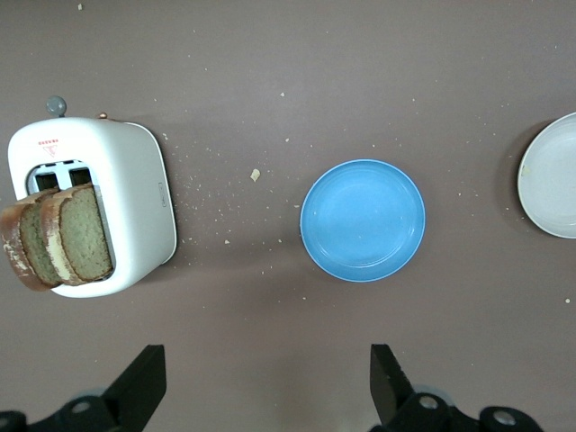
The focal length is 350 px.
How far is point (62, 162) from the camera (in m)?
0.409
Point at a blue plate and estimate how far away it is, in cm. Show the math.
Location: (363, 220)
Edges: (300, 220), (426, 220)
Size in pixels = 426 - 300 = 126 px
True size: about 20.1 cm
Depth = focal length * true size / size in pixels = 350 * 20.1 / 126 = 55.8 cm
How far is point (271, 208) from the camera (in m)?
0.574
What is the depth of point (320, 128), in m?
0.549
